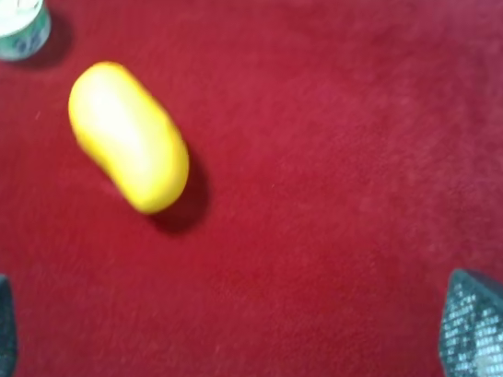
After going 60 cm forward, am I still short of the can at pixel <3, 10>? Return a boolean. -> False
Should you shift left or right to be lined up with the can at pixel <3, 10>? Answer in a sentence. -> Relative to the end effector, the can at pixel <3, 10> falls on the left.
